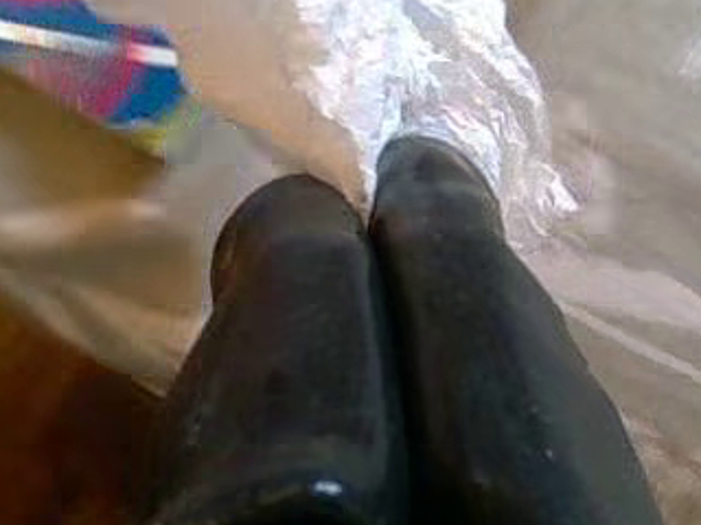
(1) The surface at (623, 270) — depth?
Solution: 246 mm.
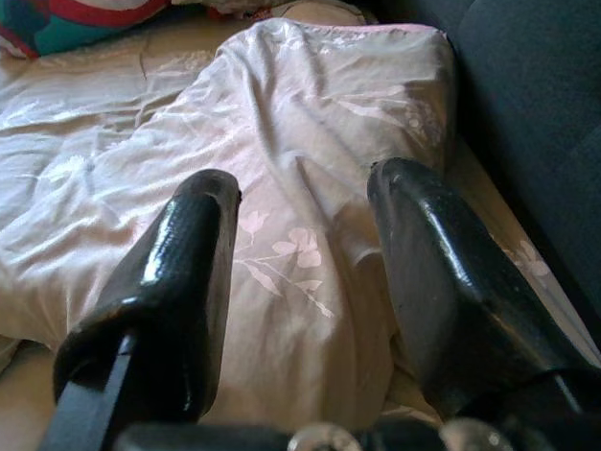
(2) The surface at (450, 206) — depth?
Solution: 69 mm.
